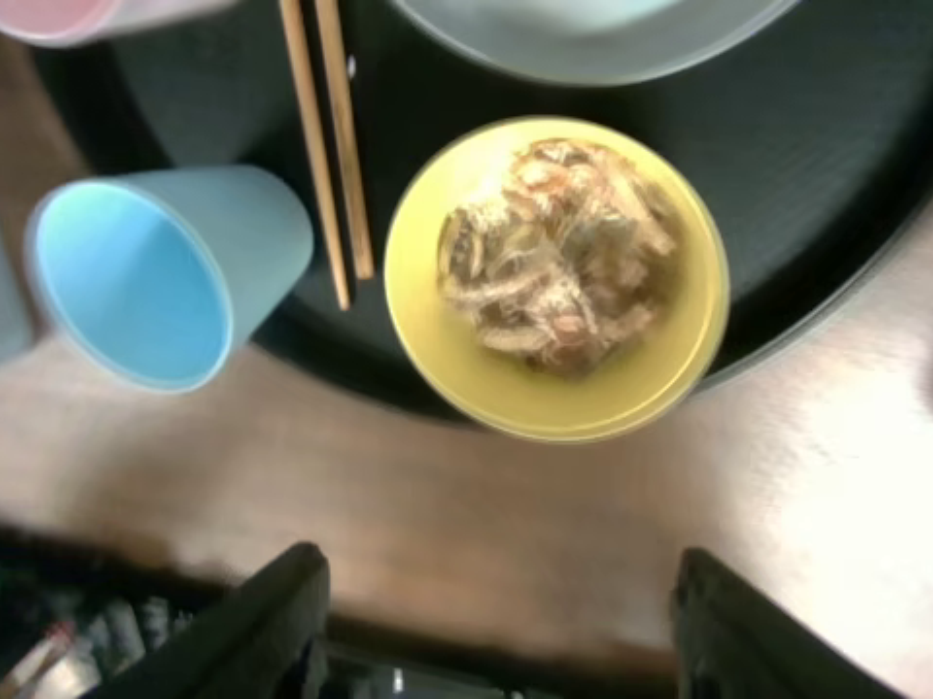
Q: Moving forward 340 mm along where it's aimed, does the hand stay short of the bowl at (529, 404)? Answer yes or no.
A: No
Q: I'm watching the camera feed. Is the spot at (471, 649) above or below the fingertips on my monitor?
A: The spot at (471, 649) appears below the fingertips in the image.
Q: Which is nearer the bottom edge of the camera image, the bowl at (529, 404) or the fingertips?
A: The fingertips are closer to the bottom edge than the bowl at (529, 404).
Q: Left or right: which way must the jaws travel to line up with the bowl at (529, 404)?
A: The answer is right.
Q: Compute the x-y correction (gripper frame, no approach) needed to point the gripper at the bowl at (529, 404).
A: Move 12 mm right and 53 mm down.
